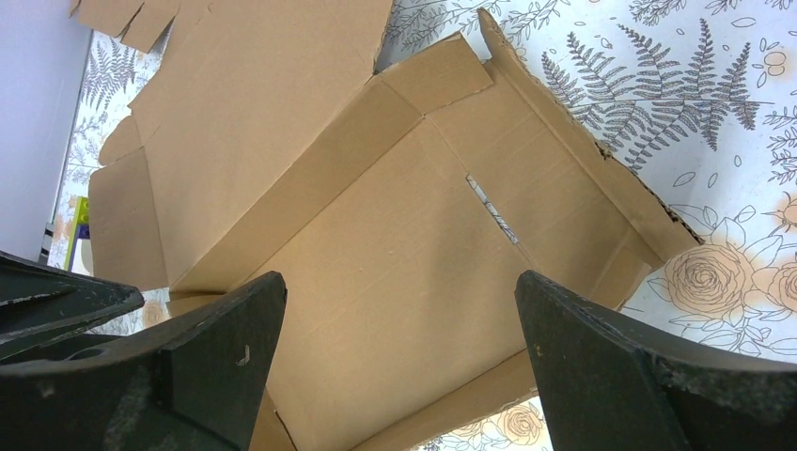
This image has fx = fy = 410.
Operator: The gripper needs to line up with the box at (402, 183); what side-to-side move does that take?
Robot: Right 0.1 centimetres.
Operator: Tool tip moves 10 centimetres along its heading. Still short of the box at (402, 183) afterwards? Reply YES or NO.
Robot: YES.
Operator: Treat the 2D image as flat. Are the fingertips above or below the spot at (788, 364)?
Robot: Above.
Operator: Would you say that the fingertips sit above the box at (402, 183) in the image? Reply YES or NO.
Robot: NO.
